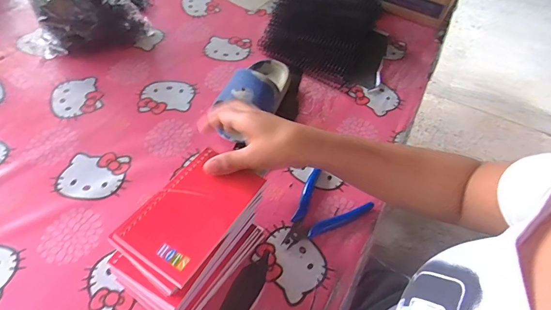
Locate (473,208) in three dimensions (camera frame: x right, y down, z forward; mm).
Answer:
(205, 55, 367)

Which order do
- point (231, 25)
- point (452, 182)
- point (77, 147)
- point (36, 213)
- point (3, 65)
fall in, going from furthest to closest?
point (231, 25) > point (3, 65) > point (77, 147) > point (36, 213) > point (452, 182)

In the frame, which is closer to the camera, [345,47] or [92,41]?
[92,41]

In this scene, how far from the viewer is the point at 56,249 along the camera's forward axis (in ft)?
1.28

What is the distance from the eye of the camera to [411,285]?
279 millimetres

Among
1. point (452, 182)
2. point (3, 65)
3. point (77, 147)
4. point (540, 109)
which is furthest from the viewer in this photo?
point (540, 109)

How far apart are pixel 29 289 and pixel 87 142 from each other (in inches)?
7.69

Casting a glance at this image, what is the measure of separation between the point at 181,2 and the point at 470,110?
167.4cm

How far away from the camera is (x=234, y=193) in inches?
14.23

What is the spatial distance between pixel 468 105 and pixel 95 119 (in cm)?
190.5

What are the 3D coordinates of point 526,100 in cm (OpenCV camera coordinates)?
(137.9, -30.3, 195.2)

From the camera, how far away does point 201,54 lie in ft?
2.03

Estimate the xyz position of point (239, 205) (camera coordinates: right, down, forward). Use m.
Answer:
(-0.036, 0.051, 0.355)

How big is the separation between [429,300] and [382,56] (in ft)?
1.62

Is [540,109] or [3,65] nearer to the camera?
[3,65]

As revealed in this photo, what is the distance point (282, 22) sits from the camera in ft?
2.02

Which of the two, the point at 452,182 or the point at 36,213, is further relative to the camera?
the point at 36,213

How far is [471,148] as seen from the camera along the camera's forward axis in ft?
5.60

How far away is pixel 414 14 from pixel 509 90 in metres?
1.64

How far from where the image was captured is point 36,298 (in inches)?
14.18

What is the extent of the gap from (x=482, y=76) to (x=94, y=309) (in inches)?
89.30

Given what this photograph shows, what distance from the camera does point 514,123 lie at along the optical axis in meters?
1.80

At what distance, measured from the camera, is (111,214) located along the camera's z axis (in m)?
0.42
